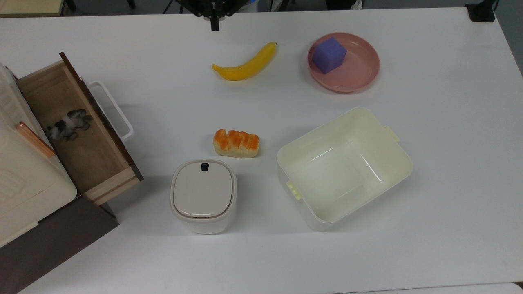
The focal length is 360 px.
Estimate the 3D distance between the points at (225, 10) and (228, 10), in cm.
0.9
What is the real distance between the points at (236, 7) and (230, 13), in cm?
2.0
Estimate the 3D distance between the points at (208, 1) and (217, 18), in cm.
5.2
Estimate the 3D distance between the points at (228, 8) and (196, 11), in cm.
5.5
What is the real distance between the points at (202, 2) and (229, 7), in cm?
5.7
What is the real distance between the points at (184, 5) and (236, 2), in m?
0.087
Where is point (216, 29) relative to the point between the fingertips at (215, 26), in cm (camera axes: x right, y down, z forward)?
0.4, 0.8, -0.9
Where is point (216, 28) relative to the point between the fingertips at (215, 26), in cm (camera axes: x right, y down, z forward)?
0.5, 0.7, -1.2
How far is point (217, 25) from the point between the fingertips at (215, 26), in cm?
2.2
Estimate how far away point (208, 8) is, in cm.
62.2
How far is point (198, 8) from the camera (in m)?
0.633
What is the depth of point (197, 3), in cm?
64.1
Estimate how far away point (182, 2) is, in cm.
61.0
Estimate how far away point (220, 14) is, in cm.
64.3
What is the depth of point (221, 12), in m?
0.640
